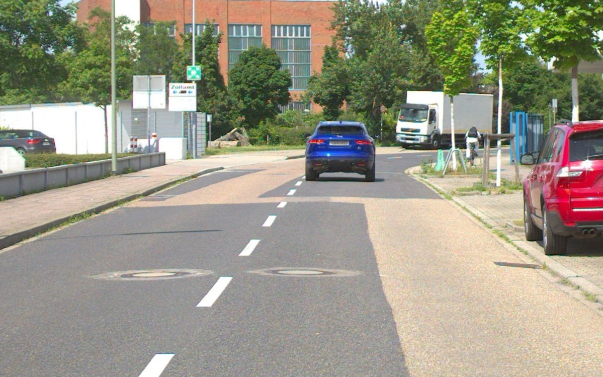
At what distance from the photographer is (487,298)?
16.3 meters

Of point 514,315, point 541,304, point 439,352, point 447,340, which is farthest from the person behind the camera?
point 541,304

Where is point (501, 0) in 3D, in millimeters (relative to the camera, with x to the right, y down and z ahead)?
(4586, -4291, 39388)

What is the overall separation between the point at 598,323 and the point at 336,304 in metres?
2.37

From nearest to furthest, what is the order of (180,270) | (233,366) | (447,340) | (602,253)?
(233,366), (447,340), (180,270), (602,253)

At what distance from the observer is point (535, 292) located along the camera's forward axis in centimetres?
1716

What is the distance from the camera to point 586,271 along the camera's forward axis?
19.8 m

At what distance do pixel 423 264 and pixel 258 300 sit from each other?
5.02 m

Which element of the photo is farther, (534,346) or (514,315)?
(514,315)

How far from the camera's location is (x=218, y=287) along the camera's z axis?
1693 centimetres

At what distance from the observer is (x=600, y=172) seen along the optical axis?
833 inches

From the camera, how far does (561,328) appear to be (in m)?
13.9

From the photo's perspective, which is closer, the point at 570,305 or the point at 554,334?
the point at 554,334

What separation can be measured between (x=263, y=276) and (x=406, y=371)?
7.28 meters

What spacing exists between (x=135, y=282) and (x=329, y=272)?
2.22m

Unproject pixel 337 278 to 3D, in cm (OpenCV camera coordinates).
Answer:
(38, 94, 1823)

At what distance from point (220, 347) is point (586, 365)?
2.56m

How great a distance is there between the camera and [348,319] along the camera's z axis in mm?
14150

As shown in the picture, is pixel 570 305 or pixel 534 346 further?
pixel 570 305

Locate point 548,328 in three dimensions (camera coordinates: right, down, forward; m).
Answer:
(1.99, 1.12, 13.86)

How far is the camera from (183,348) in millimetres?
12099

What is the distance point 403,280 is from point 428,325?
4.14 m

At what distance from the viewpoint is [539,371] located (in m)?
11.2
